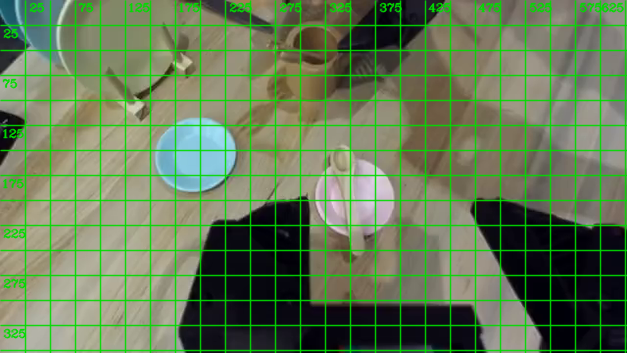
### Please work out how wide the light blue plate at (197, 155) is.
80 mm

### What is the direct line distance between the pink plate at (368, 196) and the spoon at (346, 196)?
25 mm

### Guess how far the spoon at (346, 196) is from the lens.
352 mm

